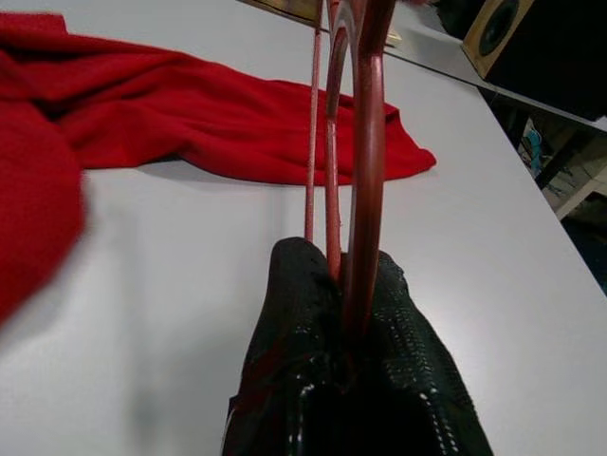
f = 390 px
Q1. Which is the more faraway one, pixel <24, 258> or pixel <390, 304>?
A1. Pixel <24, 258>

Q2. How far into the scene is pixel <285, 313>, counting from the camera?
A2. 6.2 cm

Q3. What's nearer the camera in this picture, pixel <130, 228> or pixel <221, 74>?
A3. Pixel <130, 228>

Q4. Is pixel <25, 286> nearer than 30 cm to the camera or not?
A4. Yep

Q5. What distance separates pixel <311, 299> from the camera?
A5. 6.4 cm

